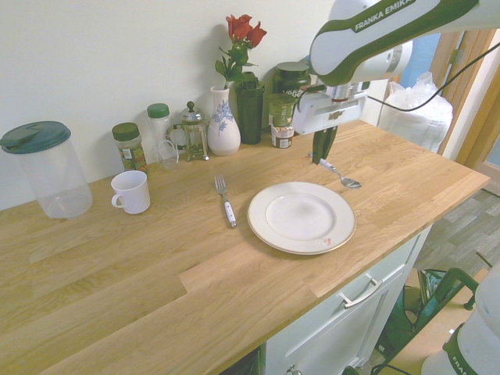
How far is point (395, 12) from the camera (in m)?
0.387
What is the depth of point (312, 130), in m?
0.661
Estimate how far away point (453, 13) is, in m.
0.344
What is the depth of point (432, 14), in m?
0.357
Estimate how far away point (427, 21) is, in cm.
36.3
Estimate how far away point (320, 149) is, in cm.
72.3
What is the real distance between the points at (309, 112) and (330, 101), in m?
0.058
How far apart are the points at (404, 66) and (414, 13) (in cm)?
17.1
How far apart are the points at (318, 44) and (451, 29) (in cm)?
18.3
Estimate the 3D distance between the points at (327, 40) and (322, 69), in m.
0.043
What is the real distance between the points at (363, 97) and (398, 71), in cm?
16.2
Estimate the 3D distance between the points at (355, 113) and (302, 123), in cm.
16.7
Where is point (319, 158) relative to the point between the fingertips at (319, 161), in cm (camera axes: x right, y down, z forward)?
-0.5, -0.6, -2.4
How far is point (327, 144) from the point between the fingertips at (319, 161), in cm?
5.1
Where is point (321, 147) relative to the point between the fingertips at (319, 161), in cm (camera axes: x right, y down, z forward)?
-0.4, -2.9, -4.2
